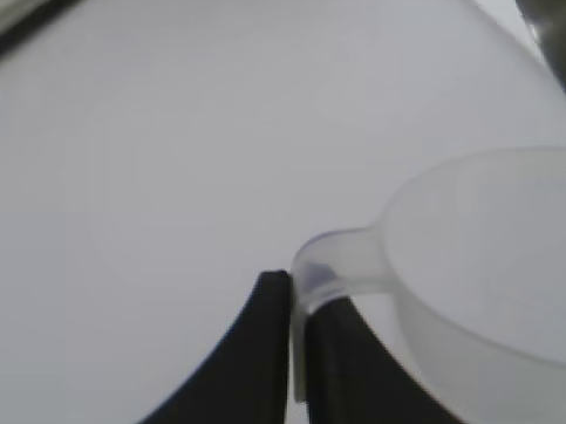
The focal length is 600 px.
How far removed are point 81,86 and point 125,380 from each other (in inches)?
12.18

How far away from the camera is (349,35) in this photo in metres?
0.598

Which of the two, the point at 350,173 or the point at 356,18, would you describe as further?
the point at 356,18

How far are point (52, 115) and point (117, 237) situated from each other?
0.548 ft

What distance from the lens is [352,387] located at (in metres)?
0.080

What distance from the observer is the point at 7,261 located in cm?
52.3

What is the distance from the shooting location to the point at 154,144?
1.851 feet

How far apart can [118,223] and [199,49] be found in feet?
0.677

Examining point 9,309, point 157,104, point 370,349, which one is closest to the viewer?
point 370,349

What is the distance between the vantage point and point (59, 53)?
644 millimetres

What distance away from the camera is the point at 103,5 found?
2.205 ft

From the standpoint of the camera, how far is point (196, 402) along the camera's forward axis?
0.253 ft

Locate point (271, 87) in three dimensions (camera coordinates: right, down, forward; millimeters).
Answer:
(-11, -121, 579)

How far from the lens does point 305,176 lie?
0.523 metres

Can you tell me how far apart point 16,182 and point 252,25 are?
0.277 meters

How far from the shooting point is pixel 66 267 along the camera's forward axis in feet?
1.680

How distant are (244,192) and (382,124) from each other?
0.455ft

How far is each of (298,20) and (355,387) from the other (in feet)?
1.914

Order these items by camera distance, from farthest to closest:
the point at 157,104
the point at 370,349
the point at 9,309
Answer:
1. the point at 157,104
2. the point at 9,309
3. the point at 370,349

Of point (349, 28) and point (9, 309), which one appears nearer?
point (9, 309)

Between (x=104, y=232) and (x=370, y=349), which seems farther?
(x=104, y=232)

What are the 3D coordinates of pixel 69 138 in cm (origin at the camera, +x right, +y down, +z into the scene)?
(-20.3, -7.0, 58.2)

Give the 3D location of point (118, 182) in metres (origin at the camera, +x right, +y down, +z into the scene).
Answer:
(-0.147, -0.027, 0.548)
